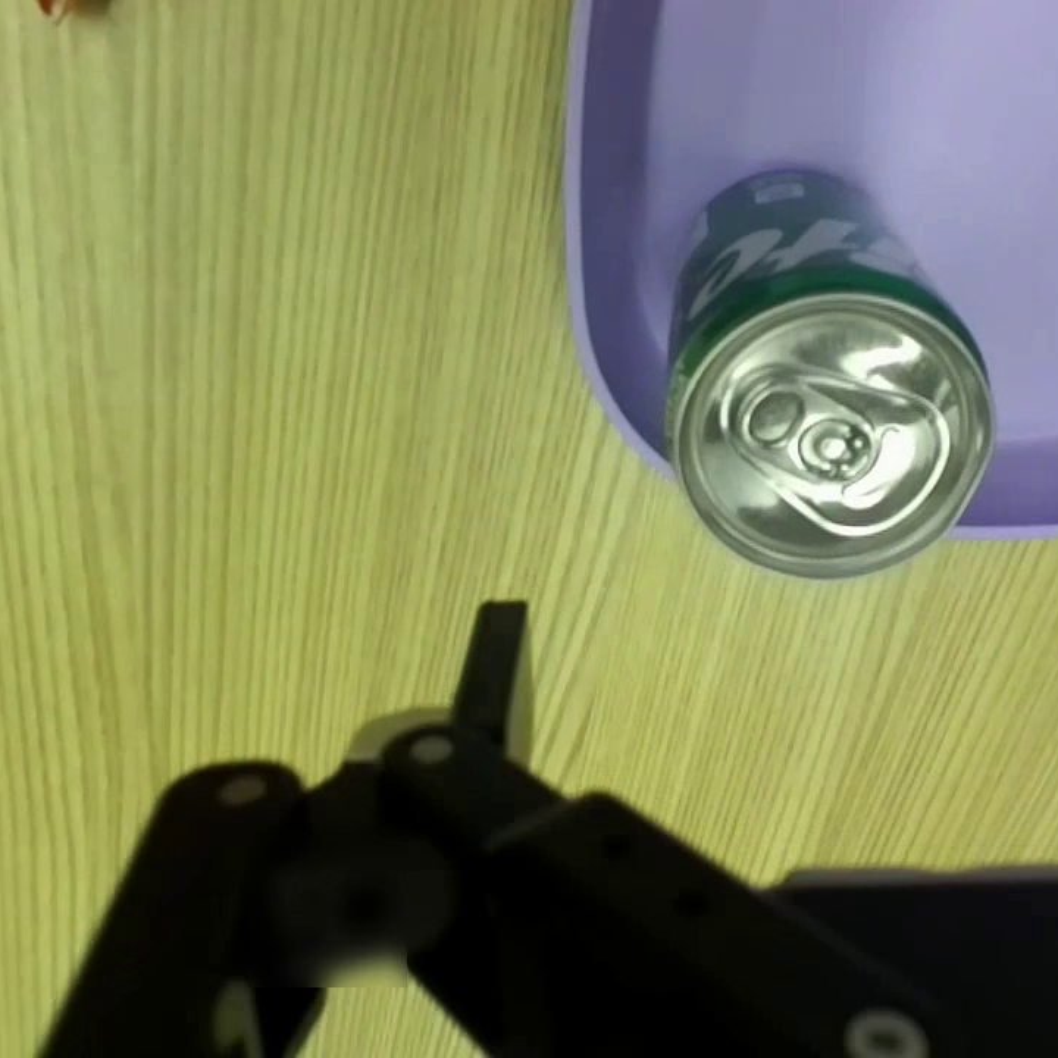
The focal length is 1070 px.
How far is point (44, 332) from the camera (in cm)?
28.8
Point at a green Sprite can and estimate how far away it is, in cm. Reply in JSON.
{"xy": [826, 384], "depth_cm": 17.7}
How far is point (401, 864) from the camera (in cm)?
10.1
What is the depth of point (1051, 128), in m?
0.258
